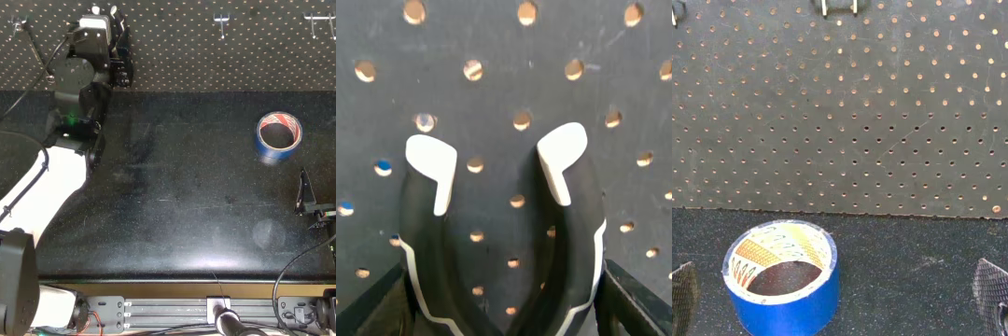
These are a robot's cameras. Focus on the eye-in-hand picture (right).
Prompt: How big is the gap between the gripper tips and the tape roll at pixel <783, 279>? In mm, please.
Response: 209 millimeters, roughly.

